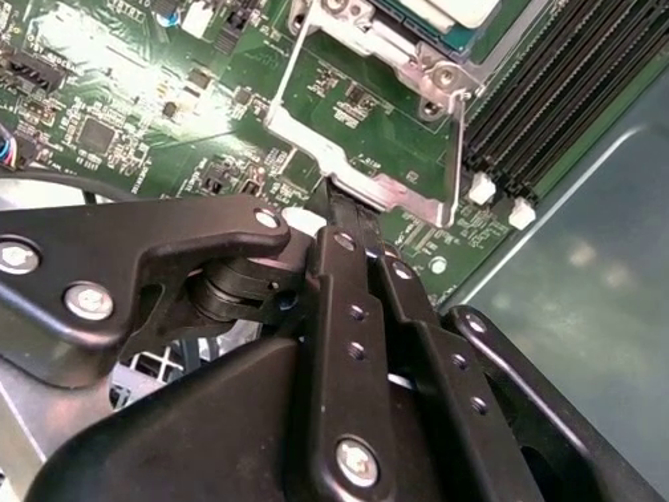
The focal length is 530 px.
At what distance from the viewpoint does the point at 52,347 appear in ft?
0.208

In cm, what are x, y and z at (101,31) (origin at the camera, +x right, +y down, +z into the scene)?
(-7.9, -7.4, 17.1)

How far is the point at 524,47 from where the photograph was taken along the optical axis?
18.4 cm

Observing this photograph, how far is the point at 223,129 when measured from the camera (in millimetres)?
193

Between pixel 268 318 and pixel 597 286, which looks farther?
pixel 597 286

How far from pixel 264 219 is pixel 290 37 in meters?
0.090

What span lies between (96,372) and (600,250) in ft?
0.560

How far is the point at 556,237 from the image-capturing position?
20.7 centimetres

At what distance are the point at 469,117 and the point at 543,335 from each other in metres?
0.084

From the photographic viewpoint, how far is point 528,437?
4.17 inches

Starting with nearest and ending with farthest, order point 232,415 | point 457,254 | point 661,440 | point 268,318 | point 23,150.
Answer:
point 232,415 → point 268,318 → point 23,150 → point 457,254 → point 661,440

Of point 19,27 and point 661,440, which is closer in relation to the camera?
point 19,27

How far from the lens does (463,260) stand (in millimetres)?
232

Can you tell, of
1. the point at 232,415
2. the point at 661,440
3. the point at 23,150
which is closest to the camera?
the point at 232,415

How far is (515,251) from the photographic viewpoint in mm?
222

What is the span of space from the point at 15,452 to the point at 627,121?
0.701ft

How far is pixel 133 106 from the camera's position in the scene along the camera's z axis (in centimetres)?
18.5

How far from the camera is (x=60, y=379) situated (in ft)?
0.218

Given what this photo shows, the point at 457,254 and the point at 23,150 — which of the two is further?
the point at 457,254

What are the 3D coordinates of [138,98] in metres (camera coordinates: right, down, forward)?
(-0.070, -0.055, 0.183)

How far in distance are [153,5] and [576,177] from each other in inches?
6.56

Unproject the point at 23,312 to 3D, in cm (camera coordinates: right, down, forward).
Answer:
(-3.8, 0.8, 6.2)

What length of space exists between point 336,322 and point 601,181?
0.153m
